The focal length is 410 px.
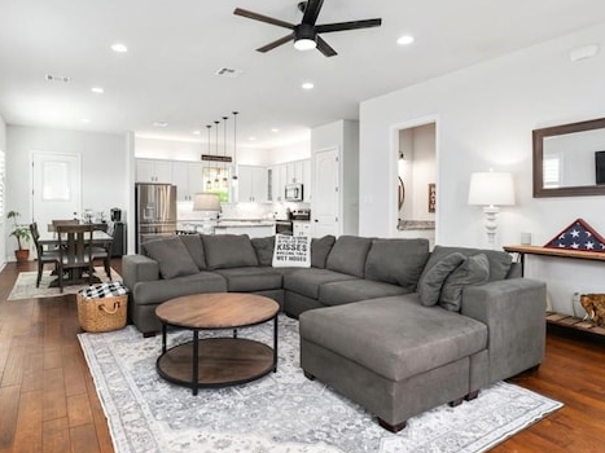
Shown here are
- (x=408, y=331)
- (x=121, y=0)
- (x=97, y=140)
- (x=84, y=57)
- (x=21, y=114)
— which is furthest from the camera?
(x=97, y=140)

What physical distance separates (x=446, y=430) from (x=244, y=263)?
2.83m

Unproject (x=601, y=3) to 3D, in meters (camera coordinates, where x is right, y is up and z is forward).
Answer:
(2.37, 1.78, 3.30)

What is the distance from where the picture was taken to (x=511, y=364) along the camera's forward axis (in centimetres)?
271

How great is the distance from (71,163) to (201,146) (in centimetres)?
286

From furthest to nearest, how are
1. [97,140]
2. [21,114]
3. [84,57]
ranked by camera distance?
[97,140] > [21,114] > [84,57]

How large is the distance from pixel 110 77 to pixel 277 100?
234cm

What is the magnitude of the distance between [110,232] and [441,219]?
668 cm

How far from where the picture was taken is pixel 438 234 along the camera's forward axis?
517 centimetres

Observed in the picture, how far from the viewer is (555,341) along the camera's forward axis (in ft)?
12.2

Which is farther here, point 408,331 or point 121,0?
point 121,0

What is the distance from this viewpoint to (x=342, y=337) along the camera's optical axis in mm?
2366

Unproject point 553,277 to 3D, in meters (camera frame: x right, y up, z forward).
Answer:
(2.43, -0.49, 4.14)

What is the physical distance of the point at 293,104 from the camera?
20.7 feet

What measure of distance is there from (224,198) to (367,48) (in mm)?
6366

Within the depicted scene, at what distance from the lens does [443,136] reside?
506cm

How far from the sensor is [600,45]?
3.69 meters

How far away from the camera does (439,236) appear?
16.9 feet

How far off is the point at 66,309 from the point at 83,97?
3213 mm

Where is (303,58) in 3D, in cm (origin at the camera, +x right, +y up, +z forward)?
(1, 183, 441)

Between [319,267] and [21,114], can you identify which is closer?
[319,267]

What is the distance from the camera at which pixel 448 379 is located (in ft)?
7.65

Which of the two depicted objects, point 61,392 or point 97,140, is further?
point 97,140
